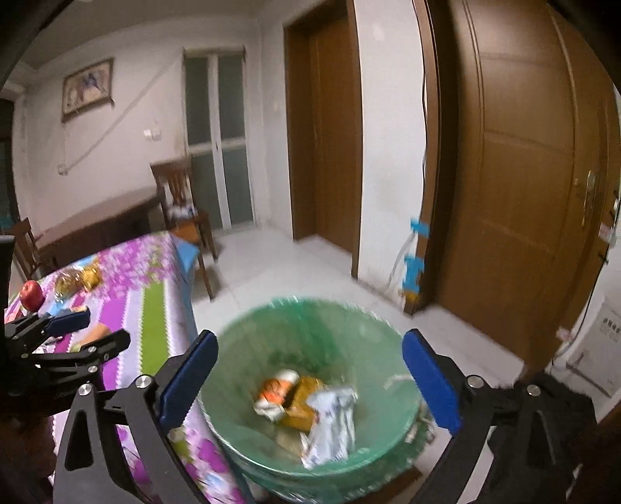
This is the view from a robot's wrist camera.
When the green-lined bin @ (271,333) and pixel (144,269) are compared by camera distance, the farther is pixel (144,269).
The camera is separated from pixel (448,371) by 7.3 cm.
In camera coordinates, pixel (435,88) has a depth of 73.3 cm.
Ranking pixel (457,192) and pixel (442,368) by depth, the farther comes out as pixel (457,192).
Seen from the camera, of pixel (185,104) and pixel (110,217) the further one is pixel (185,104).
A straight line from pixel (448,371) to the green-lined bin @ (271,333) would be 29.3 cm long.
